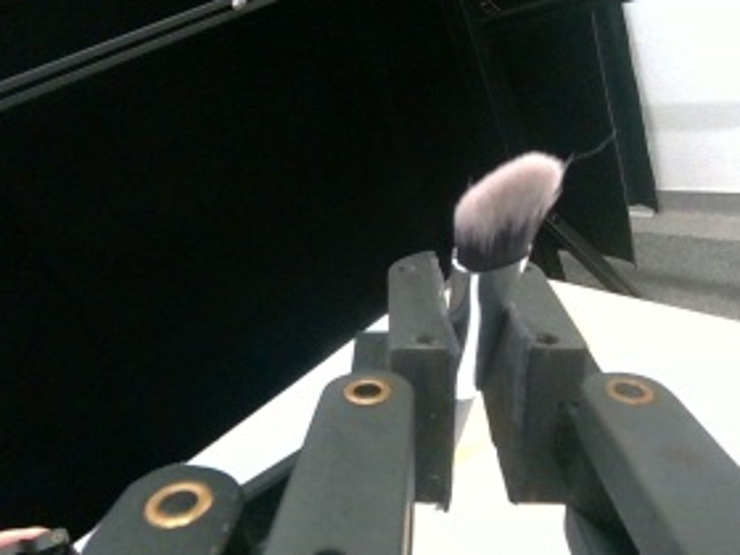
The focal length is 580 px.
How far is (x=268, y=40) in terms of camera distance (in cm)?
119.4

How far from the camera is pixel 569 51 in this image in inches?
48.19

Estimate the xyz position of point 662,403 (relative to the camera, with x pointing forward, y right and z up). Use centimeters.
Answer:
(6.5, 3.4, -1.5)

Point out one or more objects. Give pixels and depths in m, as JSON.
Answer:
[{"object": "brush", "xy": [508, 207], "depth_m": 0.076}]

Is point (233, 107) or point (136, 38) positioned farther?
point (233, 107)

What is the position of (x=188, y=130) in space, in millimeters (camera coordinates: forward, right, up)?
(1149, -353, 288)

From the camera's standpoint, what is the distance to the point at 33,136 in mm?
1012

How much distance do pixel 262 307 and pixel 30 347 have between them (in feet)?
1.475

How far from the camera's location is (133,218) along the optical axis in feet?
3.711

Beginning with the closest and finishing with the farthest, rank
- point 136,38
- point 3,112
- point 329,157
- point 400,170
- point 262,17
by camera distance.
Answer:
point 3,112 → point 136,38 → point 262,17 → point 329,157 → point 400,170

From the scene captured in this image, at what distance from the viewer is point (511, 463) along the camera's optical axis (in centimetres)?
8.0

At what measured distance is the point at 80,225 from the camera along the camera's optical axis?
3.557ft

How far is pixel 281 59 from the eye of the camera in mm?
1216

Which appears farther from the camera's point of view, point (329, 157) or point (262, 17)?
point (329, 157)

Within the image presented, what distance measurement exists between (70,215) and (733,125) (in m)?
1.641

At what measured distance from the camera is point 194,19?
108.9 centimetres

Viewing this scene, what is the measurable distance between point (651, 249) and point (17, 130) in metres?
1.648

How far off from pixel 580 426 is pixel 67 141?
1148 millimetres
